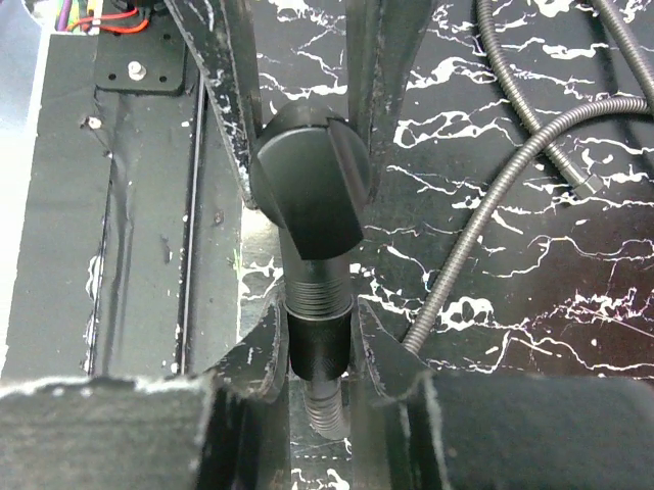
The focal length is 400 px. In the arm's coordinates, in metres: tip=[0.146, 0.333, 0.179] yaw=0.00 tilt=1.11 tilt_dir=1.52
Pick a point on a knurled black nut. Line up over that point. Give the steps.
Knurled black nut: pixel (319, 348)
Where the gripper would land: (326, 301)
Gap right in the image ≈ -0.005 m
Gap up in the image ≈ -0.017 m
Image right, in the arm's axes = (cos(yaw), sin(yaw)) = (cos(0.00), sin(0.00)) = (1.000, 0.000)
Image up, in the arm's axes = (-sin(yaw), cos(yaw)) = (0.000, 1.000)
Move = gap right · image right + gap up · image up = -0.005 · (1.000, 0.000) + (-0.017) · (0.000, 1.000) = (-0.005, -0.017) m
Target = tip + move = (0.146, 0.333) + (-0.005, -0.017) = (0.141, 0.316) m
Length of the move = √((-0.005)² + (-0.017)²) = 0.018 m
Already lined up (within 0.02 m)? 0.018 < 0.02, so yes
